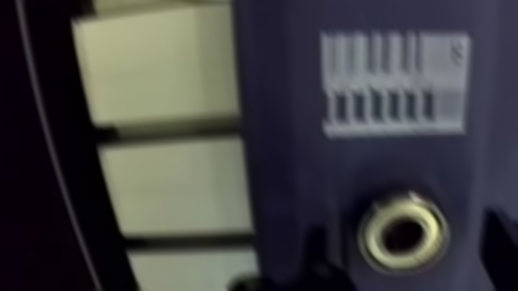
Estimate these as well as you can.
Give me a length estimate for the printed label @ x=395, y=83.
About 5.0 centimeters
